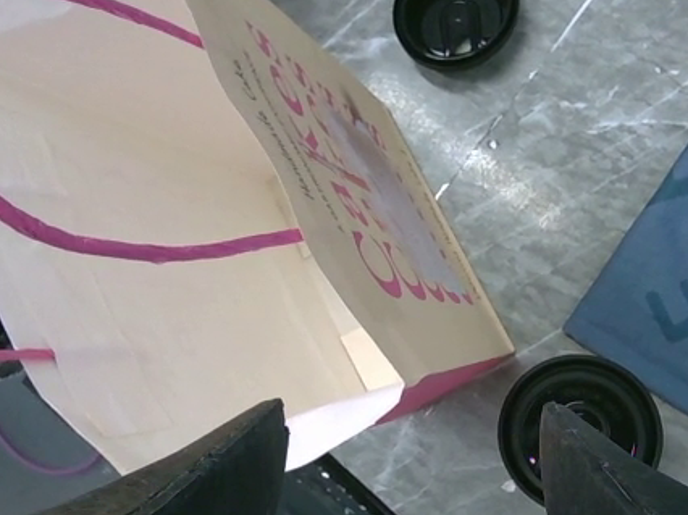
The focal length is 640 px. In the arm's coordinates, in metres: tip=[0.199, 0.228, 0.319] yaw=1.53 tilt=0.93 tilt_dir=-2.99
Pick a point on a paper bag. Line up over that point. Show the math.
Paper bag: pixel (147, 328)
Where the gripper would land: (521, 384)
Gap right in the picture ≈ -0.159 m
Gap up in the picture ≈ 0.028 m
Picture right, in the arm's axes = (cos(yaw), sin(yaw)) = (cos(1.53), sin(1.53)) = (0.041, 0.999)
Picture up, in the arm's axes = (-sin(yaw), cos(yaw)) = (-0.999, 0.041)
Move = gap right × picture right + gap up × picture up = -0.159 × (0.041, 0.999) + 0.028 × (-0.999, 0.041) = (-0.034, -0.158) m
Goal = tip + move = (0.199, 0.228) + (-0.034, -0.158) = (0.165, 0.070) m
Distance to move = √((-0.034)² + (-0.158)²) = 0.162 m
Lined up before moving (within 0.02 m)? 0.162 ≥ 0.02, so no
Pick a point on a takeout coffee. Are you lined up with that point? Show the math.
Takeout coffee: pixel (614, 404)
Where the gripper would land: (521, 384)
Gap right in the picture ≈ 0.049 m
Gap up in the picture ≈ -0.009 m
Picture right, in the arm's axes = (cos(yaw), sin(yaw)) = (cos(1.53), sin(1.53)) = (0.041, 0.999)
Picture up, in the arm's axes = (-sin(yaw), cos(yaw)) = (-0.999, 0.041)
Move = gap right × picture right + gap up × picture up = 0.049 × (0.041, 0.999) + (-0.009) × (-0.999, 0.041) = (0.011, 0.049) m
Goal = tip + move = (0.199, 0.228) + (0.011, 0.049) = (0.210, 0.277) m
Distance to move = √(0.011² + 0.049²) = 0.050 m
Lined up (within 0.02 m)? 0.050 ≥ 0.02, so no
